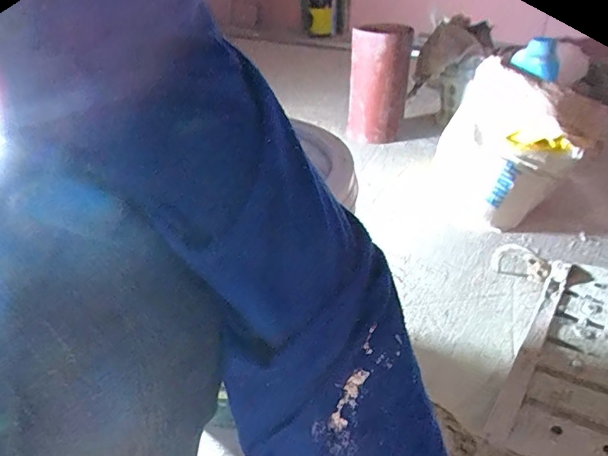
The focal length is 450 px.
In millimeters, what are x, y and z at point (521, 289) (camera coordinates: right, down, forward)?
(418, 118, 867)

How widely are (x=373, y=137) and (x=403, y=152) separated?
0.122m

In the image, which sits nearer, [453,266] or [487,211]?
[453,266]

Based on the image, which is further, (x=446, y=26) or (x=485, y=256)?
(x=446, y=26)

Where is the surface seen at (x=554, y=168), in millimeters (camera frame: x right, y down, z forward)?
(525, -125, 949)

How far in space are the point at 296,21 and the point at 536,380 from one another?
2.364 m

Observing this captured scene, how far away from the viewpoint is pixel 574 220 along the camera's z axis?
1083mm

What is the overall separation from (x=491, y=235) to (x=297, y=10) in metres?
2.024

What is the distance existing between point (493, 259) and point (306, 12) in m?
2.028

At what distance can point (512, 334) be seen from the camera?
724 millimetres

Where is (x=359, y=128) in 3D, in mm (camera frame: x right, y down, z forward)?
(167, -298, 1354)

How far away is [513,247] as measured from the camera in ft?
2.726

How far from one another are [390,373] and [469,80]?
109.2cm

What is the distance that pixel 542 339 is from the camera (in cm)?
64.5

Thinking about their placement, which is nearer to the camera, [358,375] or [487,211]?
[358,375]

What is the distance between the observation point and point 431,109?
4.884ft

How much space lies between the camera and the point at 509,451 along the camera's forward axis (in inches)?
19.75

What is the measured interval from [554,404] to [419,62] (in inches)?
42.44

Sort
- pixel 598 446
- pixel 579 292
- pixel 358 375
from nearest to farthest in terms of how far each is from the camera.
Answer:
pixel 358 375
pixel 598 446
pixel 579 292

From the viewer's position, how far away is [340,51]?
2.137 m

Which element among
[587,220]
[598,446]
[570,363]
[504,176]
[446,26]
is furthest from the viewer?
[446,26]

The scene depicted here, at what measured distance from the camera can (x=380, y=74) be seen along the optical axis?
122.7 cm

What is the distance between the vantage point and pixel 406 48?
1186 mm
